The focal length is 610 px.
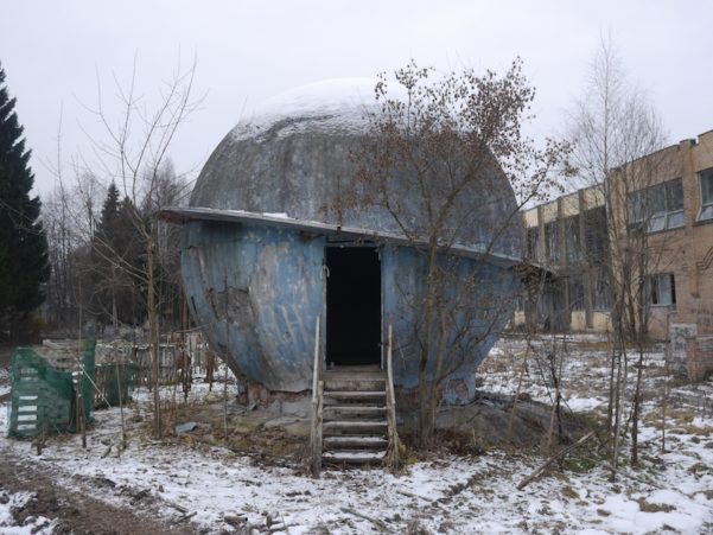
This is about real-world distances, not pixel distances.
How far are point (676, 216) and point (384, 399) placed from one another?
21.8 metres

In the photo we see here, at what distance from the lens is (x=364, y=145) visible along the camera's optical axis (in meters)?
8.93

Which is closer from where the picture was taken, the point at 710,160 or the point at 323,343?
the point at 323,343

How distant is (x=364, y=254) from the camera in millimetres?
13875

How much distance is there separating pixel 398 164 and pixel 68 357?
7520mm

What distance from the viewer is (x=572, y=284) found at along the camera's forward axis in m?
34.6

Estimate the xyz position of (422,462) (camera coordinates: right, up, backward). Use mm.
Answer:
(889, -2602, -8195)

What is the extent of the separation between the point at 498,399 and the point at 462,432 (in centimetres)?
250

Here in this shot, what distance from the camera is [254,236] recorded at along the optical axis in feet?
32.1

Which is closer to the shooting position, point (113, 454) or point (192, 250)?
point (113, 454)

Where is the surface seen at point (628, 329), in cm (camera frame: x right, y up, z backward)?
(909, -206, -2050)

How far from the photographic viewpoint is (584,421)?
417 inches

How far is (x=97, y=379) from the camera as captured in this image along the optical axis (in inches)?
501

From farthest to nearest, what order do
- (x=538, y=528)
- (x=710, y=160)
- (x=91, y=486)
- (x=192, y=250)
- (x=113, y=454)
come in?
(x=710, y=160)
(x=192, y=250)
(x=113, y=454)
(x=91, y=486)
(x=538, y=528)

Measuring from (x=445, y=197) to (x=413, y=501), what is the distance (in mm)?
4693

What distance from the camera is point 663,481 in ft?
25.2

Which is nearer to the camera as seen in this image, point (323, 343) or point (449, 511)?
point (449, 511)

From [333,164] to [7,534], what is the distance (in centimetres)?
656

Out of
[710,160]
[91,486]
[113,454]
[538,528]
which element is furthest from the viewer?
[710,160]

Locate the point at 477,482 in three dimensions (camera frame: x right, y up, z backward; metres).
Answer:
(1.48, -2.62, -7.49)

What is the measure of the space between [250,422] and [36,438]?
344 cm

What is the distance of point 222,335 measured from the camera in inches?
413

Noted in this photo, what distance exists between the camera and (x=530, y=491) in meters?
7.17
